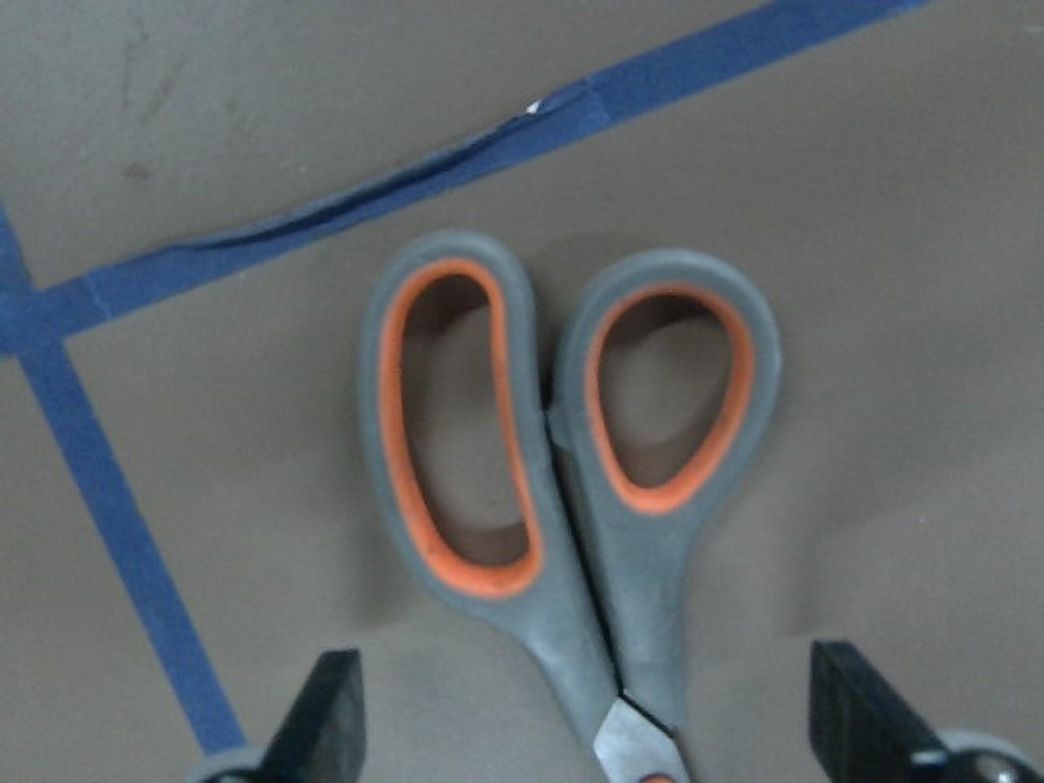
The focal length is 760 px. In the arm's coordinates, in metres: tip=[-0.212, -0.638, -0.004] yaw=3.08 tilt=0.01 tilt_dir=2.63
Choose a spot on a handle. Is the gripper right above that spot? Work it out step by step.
Handle: pixel (534, 596)
Where the gripper would land: (581, 666)
Error right in the picture ≈ -0.010 m
Error up in the picture ≈ 0.021 m
Picture right, in the arm's axes = (cos(yaw), sin(yaw)) = (cos(3.08), sin(3.08)) = (-0.998, 0.062)
Picture up, in the arm's axes = (-sin(yaw), cos(yaw)) = (-0.062, -0.998)
Move = error right · picture right + error up · picture up = -0.010 · (-0.998, 0.062) + 0.021 · (-0.062, -0.998) = (0.009, -0.022) m
New position = tip + move = (-0.212, -0.638) + (0.009, -0.022) = (-0.203, -0.660) m
Length of the move = √(0.009² + (-0.022)²) = 0.024 m
Lined up (within 0.02 m)? 0.024 ≥ 0.02, so no
